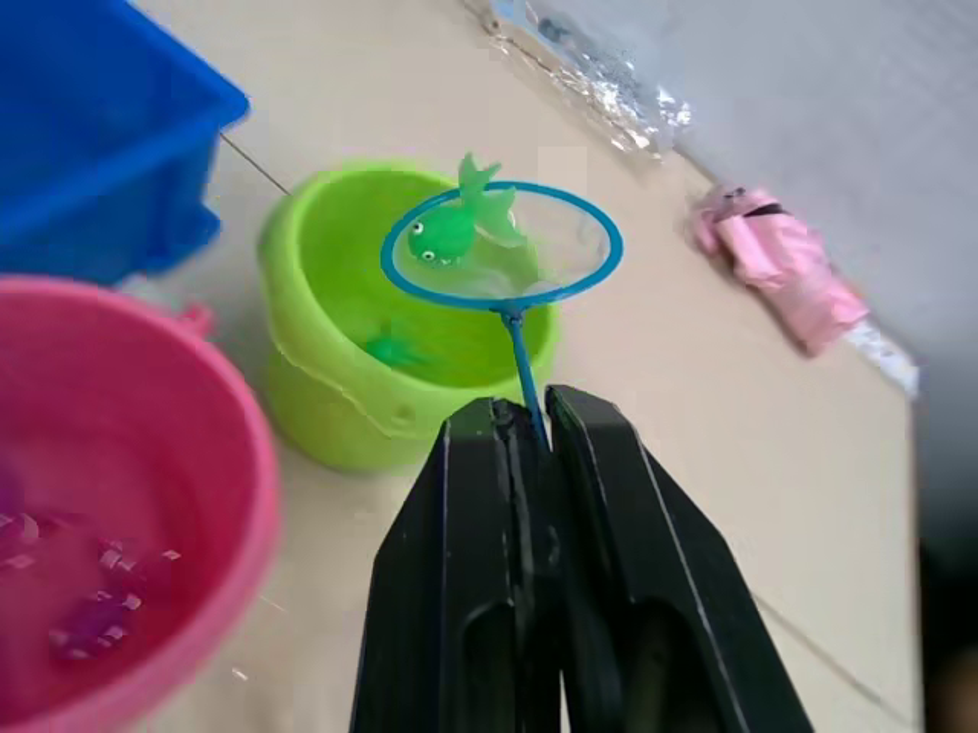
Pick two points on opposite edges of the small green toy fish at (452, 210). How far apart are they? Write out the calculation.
Physical size ≈ 3.4 cm
Edge pixels: (417, 220), (513, 194)
Size in the image = √((513 - 417)² + (220 - 194)²) = 99 px
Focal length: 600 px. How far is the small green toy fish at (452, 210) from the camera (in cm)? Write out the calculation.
Depth = focal length · physical size / size in the image = 600 · 3.4 / 99 = 20.6 cm
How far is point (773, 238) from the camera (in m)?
0.52
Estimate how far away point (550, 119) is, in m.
0.53
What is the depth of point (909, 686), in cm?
37.7
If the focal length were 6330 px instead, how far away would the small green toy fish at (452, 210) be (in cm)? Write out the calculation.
Depth = focal length · physical size / size in the image = 6330 · 3.4 / 99 = 217.4 cm
